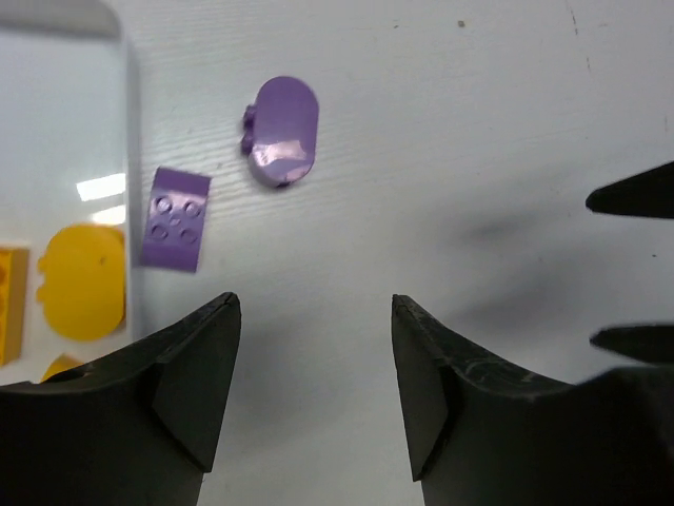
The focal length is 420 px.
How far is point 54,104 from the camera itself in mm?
235

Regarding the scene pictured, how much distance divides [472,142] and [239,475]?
296mm

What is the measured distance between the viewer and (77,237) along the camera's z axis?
0.21 m

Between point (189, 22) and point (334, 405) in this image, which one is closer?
point (189, 22)

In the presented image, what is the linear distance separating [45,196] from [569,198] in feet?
1.27

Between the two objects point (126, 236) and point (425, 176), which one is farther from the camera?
point (425, 176)

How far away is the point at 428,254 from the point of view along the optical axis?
0.31 m

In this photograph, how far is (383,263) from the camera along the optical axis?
0.30 meters

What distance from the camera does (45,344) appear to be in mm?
240

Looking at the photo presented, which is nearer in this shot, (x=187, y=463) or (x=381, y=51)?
(x=187, y=463)

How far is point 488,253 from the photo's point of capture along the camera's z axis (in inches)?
12.95

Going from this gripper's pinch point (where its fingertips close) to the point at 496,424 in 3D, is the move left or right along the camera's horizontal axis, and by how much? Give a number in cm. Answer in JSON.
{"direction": "right", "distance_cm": 2.7}

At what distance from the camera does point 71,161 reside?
23.9cm

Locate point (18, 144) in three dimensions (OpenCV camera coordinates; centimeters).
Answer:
(-17.6, -6.3, 23.1)

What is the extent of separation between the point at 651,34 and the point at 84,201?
48.2cm

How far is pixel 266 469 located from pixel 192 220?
0.583ft

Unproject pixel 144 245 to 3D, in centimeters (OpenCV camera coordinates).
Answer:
(-10.7, -0.7, 23.9)

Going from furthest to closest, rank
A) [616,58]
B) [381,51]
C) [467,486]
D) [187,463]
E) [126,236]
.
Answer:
1. [616,58]
2. [381,51]
3. [126,236]
4. [187,463]
5. [467,486]

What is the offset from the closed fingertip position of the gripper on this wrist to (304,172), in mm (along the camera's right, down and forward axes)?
(-9, -68, 101)

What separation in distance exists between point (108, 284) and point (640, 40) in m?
0.47

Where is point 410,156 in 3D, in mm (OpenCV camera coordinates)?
(60, -74, 305)

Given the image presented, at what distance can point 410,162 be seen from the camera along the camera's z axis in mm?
305

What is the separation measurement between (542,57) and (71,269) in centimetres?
37.4

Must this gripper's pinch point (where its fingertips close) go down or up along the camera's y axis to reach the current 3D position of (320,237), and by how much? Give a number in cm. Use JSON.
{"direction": "up", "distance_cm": 3.0}

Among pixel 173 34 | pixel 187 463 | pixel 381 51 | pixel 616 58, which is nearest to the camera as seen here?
pixel 187 463

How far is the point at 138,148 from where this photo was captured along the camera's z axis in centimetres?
24.9

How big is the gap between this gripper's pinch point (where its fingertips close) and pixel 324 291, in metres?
0.14
